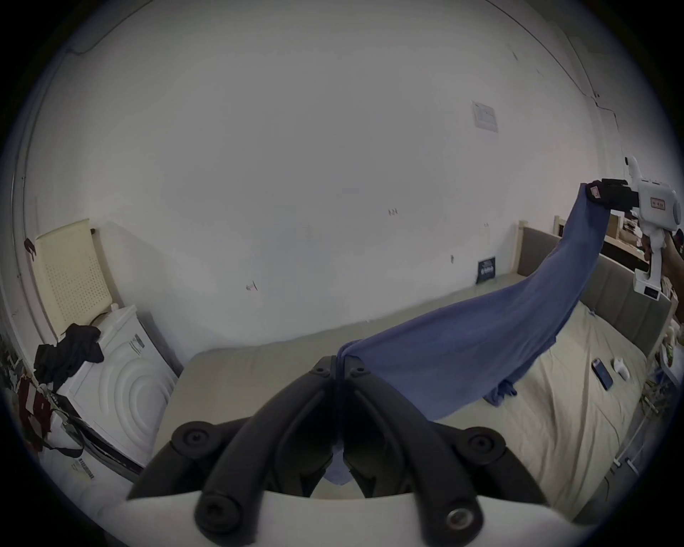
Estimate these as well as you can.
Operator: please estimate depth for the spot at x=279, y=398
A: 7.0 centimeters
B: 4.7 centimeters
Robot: A
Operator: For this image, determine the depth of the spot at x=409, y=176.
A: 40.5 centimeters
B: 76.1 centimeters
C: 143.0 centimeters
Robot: B
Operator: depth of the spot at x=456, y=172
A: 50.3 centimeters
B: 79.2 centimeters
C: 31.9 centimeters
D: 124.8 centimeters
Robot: B
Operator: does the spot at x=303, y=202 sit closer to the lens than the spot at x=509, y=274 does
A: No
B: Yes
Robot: B
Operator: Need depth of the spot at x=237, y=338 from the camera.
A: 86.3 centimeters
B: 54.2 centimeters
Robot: A
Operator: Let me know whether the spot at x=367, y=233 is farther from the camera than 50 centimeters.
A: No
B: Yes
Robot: B
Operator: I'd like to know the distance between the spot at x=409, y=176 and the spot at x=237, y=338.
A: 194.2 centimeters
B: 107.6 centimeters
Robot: B
